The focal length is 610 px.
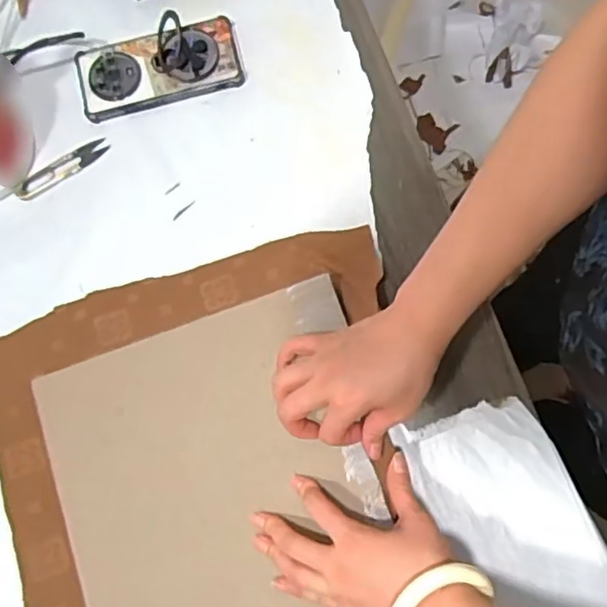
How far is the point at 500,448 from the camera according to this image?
571 mm

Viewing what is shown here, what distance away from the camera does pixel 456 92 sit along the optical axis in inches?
62.11

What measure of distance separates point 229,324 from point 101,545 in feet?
0.709

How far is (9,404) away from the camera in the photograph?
1.942 ft

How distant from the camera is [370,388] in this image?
0.466m

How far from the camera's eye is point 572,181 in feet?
1.264

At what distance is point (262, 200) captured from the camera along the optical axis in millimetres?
639

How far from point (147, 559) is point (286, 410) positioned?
0.178m

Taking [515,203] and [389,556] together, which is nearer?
[515,203]

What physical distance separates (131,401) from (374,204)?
30.5 centimetres

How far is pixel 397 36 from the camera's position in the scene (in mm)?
1593

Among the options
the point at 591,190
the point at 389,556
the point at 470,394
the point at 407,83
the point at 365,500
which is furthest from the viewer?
the point at 407,83

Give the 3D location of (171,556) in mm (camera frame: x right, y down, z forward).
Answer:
(-112, 216, 521)

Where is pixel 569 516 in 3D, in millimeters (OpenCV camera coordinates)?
(241, 193, 553)

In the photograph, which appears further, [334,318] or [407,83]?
[407,83]

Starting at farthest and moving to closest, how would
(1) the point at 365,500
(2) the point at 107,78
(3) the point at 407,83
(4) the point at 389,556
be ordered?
(3) the point at 407,83 → (2) the point at 107,78 → (1) the point at 365,500 → (4) the point at 389,556

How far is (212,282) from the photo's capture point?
61.5cm

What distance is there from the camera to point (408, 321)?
0.463 m

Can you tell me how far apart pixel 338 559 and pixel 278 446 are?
0.121 metres

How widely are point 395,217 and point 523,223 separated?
22.4 centimetres

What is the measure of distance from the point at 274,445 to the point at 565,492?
0.883 feet

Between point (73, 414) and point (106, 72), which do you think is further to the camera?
point (106, 72)

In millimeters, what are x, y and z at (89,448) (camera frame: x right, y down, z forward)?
(-188, 127, 537)
